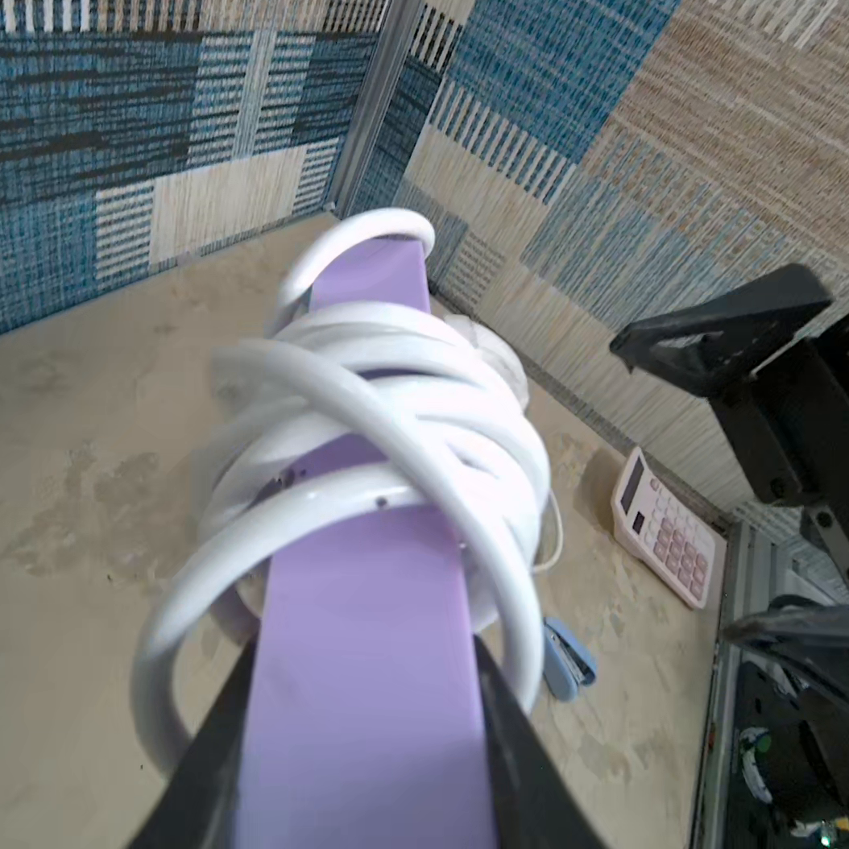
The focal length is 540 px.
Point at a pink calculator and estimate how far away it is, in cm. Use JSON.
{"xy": [662, 532], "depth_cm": 62.6}
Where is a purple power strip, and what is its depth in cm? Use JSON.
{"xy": [362, 743], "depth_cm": 7.0}
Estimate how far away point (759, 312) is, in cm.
21.4
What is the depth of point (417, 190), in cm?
80.6
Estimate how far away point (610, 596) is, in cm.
56.4
